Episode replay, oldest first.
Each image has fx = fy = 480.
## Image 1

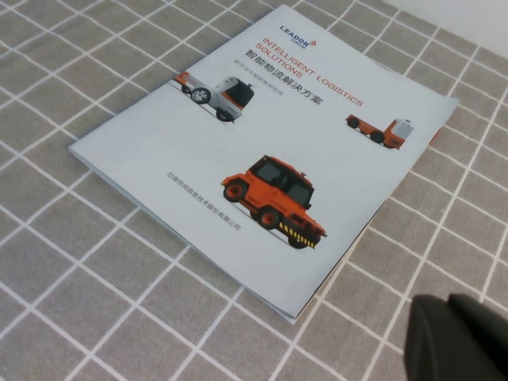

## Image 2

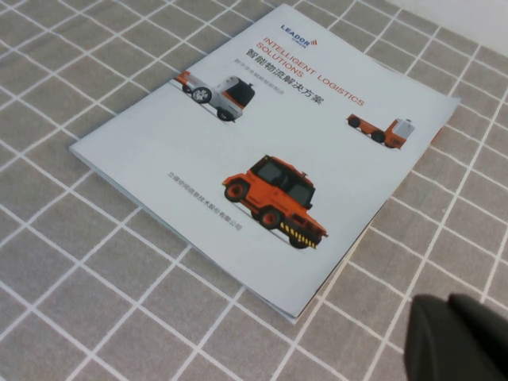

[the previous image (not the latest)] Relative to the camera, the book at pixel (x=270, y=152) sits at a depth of 41.3 cm.
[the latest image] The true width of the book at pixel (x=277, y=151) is 21.6 cm.
